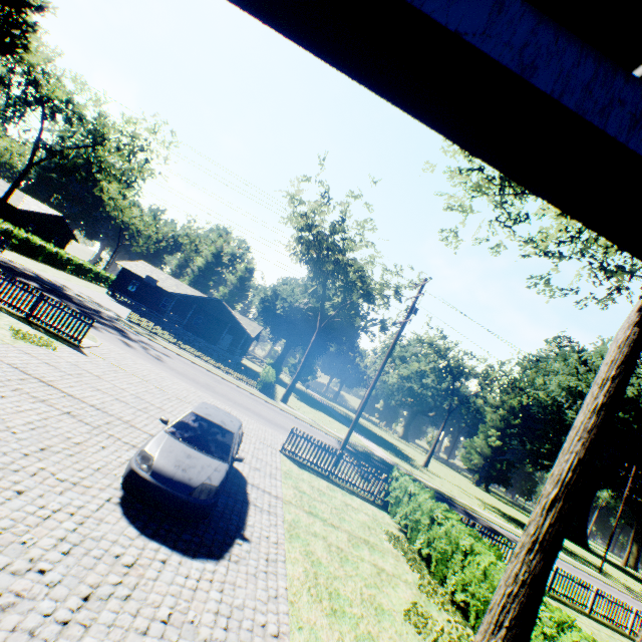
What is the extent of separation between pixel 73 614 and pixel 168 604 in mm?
1198

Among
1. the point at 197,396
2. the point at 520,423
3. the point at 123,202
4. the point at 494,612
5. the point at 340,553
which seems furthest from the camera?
the point at 123,202

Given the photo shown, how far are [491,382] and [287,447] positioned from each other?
137 feet

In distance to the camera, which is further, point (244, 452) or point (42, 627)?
point (244, 452)

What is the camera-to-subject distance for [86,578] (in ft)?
14.0

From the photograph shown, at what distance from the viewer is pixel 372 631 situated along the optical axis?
20.6 ft

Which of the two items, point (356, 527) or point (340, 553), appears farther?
point (356, 527)

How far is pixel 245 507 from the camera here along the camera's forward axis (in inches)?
327

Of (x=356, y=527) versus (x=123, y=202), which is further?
(x=123, y=202)

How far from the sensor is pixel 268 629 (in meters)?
5.02

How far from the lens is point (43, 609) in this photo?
144 inches

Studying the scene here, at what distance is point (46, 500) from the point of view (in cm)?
517

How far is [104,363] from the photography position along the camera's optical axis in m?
13.7

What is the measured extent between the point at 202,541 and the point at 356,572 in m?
4.27

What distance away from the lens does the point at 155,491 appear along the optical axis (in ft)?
19.6

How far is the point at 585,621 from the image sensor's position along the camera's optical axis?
47.5 ft

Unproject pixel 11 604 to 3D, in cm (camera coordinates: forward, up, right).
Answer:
(355, -313, -342)

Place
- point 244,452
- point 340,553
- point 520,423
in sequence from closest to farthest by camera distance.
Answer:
point 340,553
point 244,452
point 520,423

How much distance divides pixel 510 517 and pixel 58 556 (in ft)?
170

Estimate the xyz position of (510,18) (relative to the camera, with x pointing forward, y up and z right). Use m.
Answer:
(0.53, 0.50, 0.31)

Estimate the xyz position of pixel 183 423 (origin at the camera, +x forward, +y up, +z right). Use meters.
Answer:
(7.68, -2.46, -3.30)

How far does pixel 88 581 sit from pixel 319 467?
1173 cm

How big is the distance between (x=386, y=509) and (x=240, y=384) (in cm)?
1667
